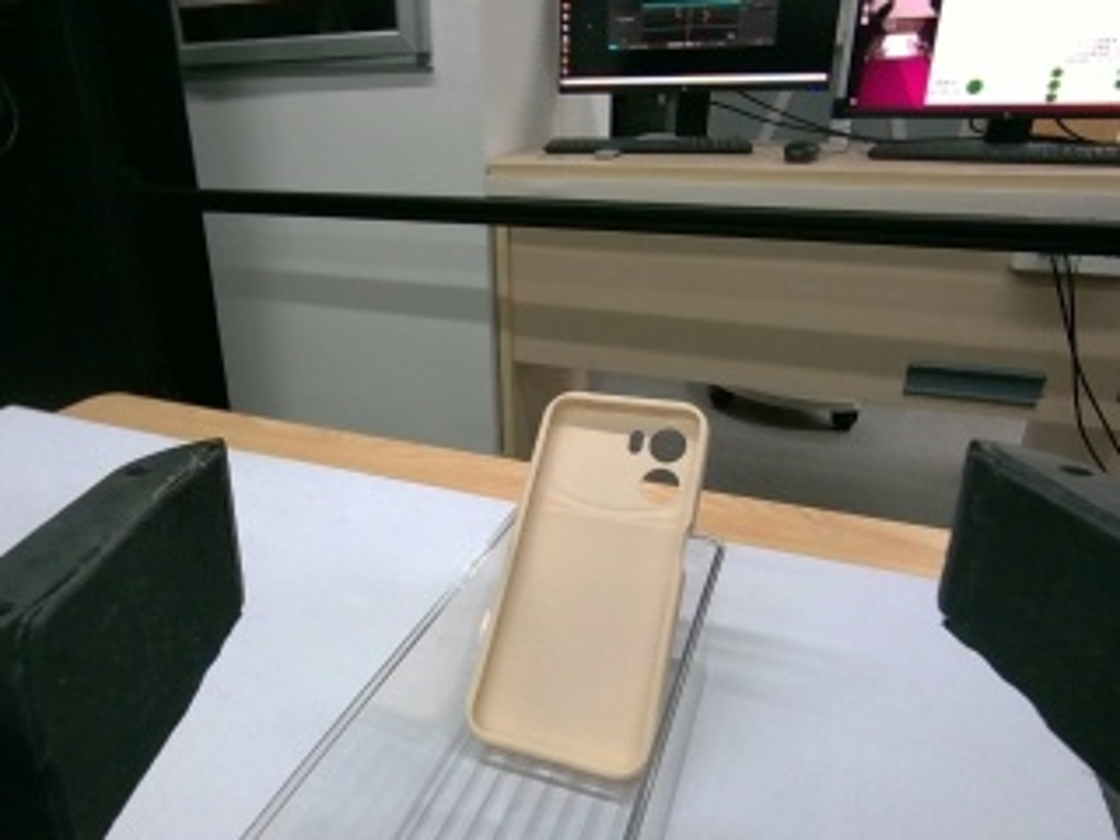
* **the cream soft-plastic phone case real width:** 7.8 centimetres
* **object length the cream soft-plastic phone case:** 16.9 centimetres
